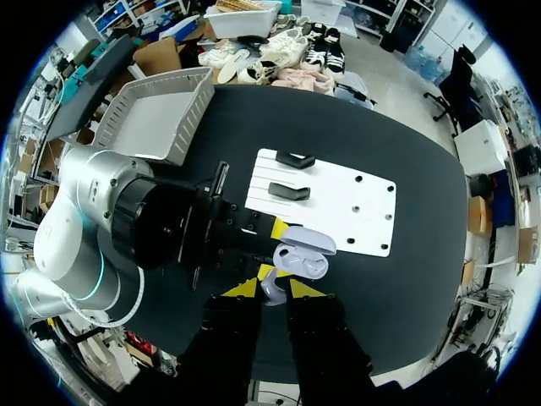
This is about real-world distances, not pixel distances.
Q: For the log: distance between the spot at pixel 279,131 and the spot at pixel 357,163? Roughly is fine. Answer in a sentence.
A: The distance separating the spot at pixel 279,131 and the spot at pixel 357,163 is roughly 18 centimeters.
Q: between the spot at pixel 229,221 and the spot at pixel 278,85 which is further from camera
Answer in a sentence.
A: Seen from the camera, of the spot at pixel 229,221 and the spot at pixel 278,85 the further one is the spot at pixel 278,85.
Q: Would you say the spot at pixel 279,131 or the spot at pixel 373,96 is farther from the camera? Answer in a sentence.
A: Of the spot at pixel 279,131 and the spot at pixel 373,96, the one farther from the camera is the spot at pixel 373,96.
